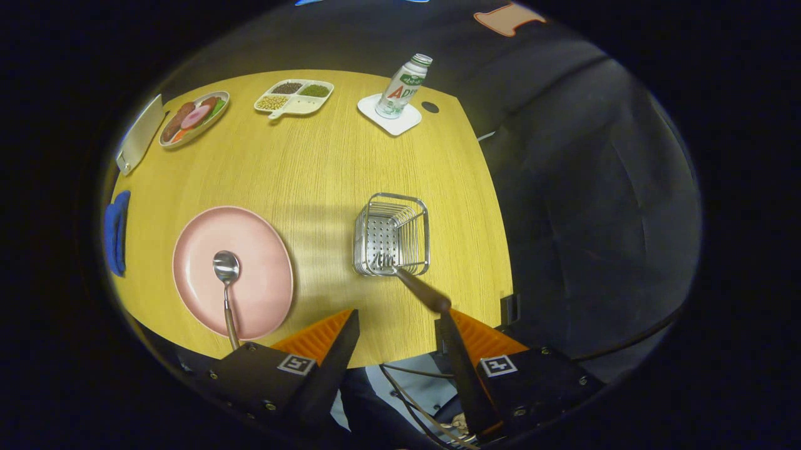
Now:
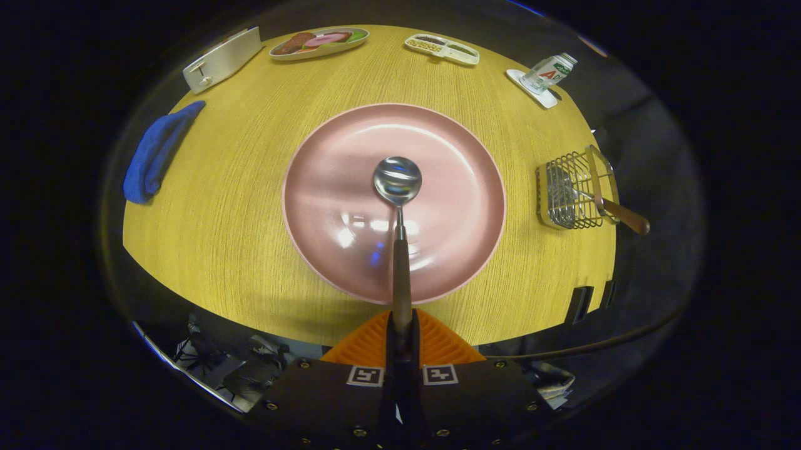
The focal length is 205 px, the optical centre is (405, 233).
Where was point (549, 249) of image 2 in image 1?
[379, 293]
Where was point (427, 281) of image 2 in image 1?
[257, 333]
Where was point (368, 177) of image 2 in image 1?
[212, 268]
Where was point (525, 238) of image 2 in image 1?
[343, 289]
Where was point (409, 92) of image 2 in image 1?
[239, 178]
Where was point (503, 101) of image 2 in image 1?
[333, 150]
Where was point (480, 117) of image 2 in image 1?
[297, 183]
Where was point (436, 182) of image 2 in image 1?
[249, 264]
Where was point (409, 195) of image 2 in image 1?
[231, 279]
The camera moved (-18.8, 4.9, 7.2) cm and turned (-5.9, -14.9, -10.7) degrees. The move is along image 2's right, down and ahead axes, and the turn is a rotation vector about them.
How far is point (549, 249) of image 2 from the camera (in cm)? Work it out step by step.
In image 1: (379, 293)
Lens distortion: too large to triangulate
Depth by eye ≈ 24.4 cm
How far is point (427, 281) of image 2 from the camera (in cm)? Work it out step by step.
In image 1: (257, 333)
Lens distortion: too large to triangulate
Depth by eye ≈ 18.2 cm
